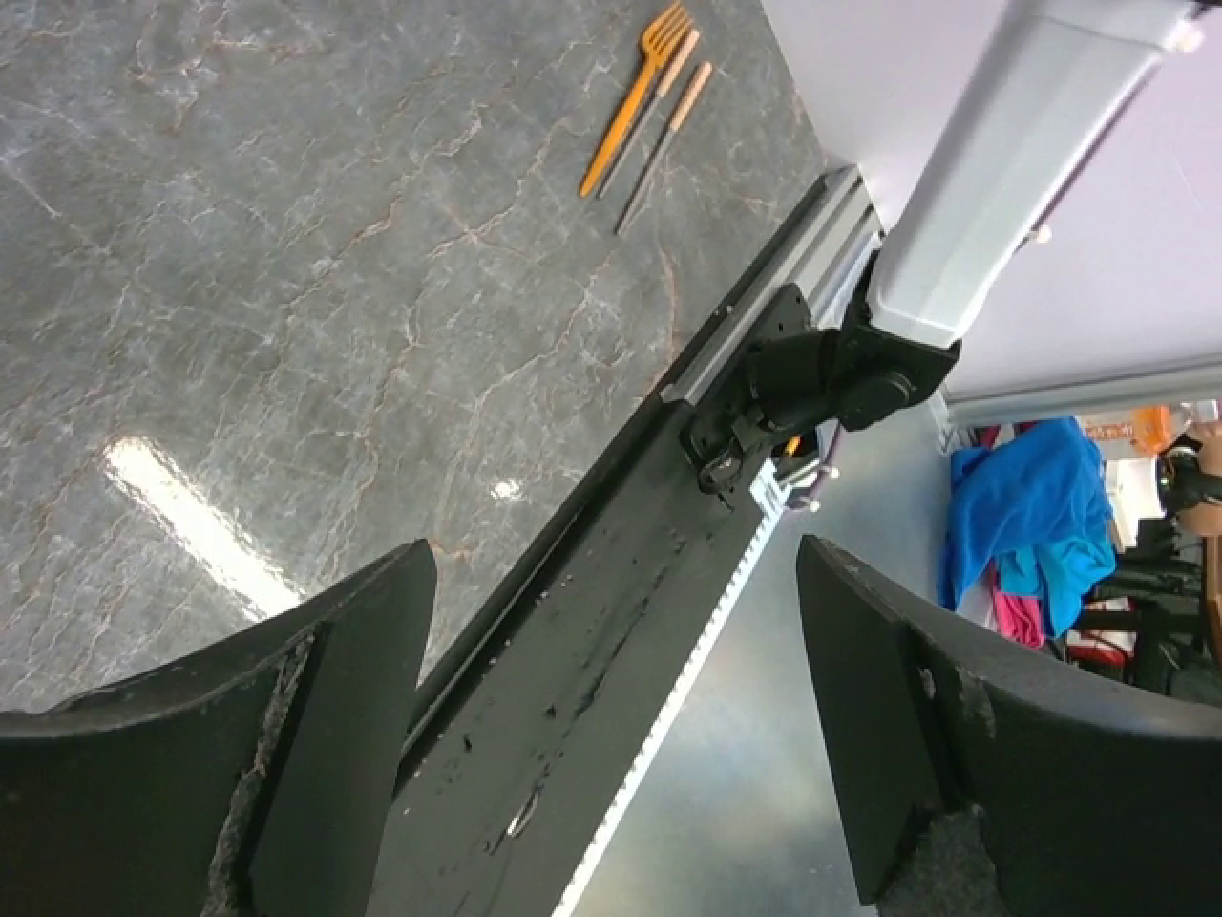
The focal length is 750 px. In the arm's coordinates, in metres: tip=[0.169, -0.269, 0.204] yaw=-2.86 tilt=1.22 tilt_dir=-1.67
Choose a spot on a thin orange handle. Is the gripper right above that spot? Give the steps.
Thin orange handle: at (631, 106)
Going straight down, the gripper lands at: (253, 577)
Offset right in the picture ≈ 0.200 m
Offset up in the picture ≈ 0.297 m
Picture right, in the arm's axes = (cos(yaw), sin(yaw)) = (cos(-2.86), sin(-2.86)) = (-0.961, -0.278)
Picture up, in the arm's axes = (-sin(yaw), cos(yaw)) = (0.278, -0.961)
Move = offset right × picture right + offset up × picture up = 0.200 × (-0.961, -0.278) + 0.297 × (0.278, -0.961) = (-0.110, -0.341) m
Target = tip + move = (0.169, -0.269) + (-0.110, -0.341) = (0.059, -0.610) m
Length of the move = √((-0.110)² + (-0.341)²) = 0.358 m
Lined up (within 0.02 m)? 0.358 ≥ 0.02, so no
